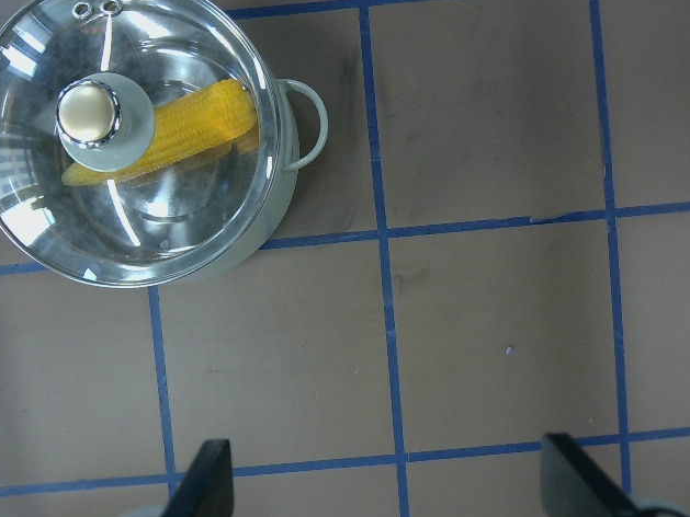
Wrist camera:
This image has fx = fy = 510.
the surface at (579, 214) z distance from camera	52cm.
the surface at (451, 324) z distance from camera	53cm.
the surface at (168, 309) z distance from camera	53cm.
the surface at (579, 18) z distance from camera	51cm.
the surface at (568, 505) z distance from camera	13cm.
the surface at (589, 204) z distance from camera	52cm.
